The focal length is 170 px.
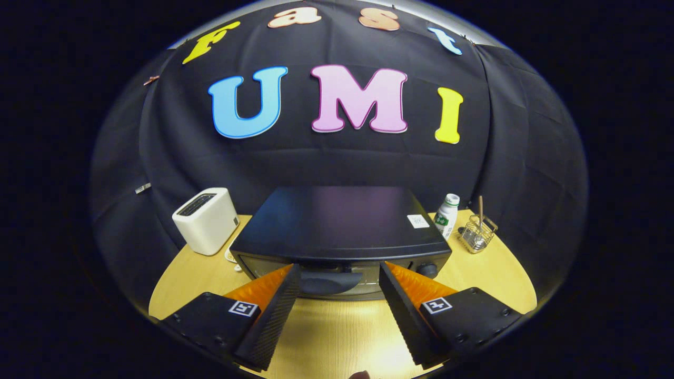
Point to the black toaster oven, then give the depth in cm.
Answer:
(339, 223), 26.0 cm

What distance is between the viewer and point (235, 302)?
0.065 meters

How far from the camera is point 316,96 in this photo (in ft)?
1.766

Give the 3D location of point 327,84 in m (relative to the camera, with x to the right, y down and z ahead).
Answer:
(-0.052, -0.481, 0.515)

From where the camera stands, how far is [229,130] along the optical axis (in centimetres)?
54.3

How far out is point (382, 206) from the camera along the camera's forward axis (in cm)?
30.5

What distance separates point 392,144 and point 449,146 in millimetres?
312

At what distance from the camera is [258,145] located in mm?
598

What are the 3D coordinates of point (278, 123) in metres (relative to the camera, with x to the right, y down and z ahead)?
(-0.238, -0.317, 0.569)

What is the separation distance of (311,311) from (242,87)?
2.809 feet

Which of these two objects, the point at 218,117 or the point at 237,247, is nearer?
the point at 237,247

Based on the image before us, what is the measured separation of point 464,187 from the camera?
0.796 m

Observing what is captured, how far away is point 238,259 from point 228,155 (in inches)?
23.25

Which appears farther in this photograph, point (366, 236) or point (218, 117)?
point (218, 117)

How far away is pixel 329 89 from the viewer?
1.732 ft

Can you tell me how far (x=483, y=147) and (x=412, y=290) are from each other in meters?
1.035

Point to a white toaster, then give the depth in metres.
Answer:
(206,220), 0.378 metres

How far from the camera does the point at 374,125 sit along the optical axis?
2.007ft

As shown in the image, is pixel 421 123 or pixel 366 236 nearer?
pixel 366 236

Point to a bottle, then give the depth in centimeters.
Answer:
[446,215], 36.9 centimeters
